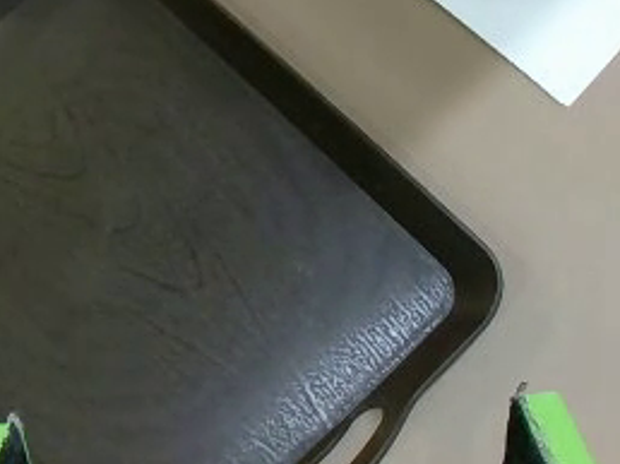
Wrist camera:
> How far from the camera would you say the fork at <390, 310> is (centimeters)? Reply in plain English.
I don't see a fork.
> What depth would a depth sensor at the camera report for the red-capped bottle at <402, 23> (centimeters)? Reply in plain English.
I can't tell, because I don't see any red-capped bottle.
